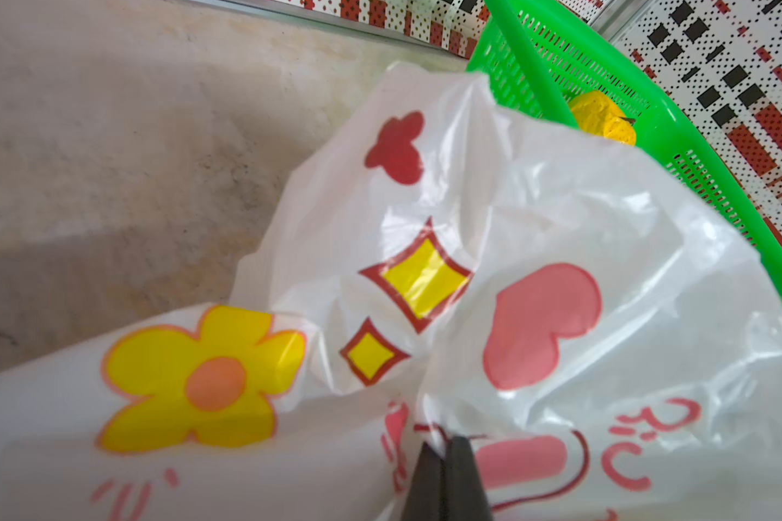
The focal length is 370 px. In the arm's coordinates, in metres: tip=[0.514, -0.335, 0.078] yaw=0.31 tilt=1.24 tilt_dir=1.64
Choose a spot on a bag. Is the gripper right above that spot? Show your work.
Bag: pixel (490, 284)
Where the gripper would land: (442, 456)
Error right in the image ≈ -0.008 m, after correcting for the viewing angle (in raw pixels, the point is right of the landing spot)
Error up in the image ≈ 0.030 m
Image right, in the arm's axes = (cos(yaw), sin(yaw)) = (cos(0.31), sin(0.31)) = (0.952, 0.305)
Image up, in the arm's axes = (-sin(yaw), cos(yaw)) = (-0.305, 0.952)
Move = error right * image right + error up * image up = -0.008 * (0.952, 0.305) + 0.030 * (-0.305, 0.952) = (-0.017, 0.026) m
Target = tip + move = (0.514, -0.335) + (-0.017, 0.026) = (0.497, -0.309) m
Length of the move = sqrt((-0.017)^2 + 0.026^2) = 0.031 m
Lined up (within 0.02 m)? 0.031 >= 0.02, so no
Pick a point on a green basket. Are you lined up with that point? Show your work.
Green basket: pixel (519, 53)
Where the gripper would land: (442, 456)
Error right in the image ≈ 0.025 m
Error up in the image ≈ 0.182 m
Image right, in the arm's axes = (cos(yaw), sin(yaw)) = (cos(0.31), sin(0.31)) = (0.952, 0.305)
Image up, in the arm's axes = (-sin(yaw), cos(yaw)) = (-0.305, 0.952)
Move = error right * image right + error up * image up = 0.025 * (0.952, 0.305) + 0.182 * (-0.305, 0.952) = (-0.032, 0.181) m
Target = tip + move = (0.514, -0.335) + (-0.032, 0.181) = (0.482, -0.154) m
Length of the move = sqrt((-0.032)^2 + 0.181^2) = 0.184 m
Lined up (within 0.02 m)? 0.184 >= 0.02, so no
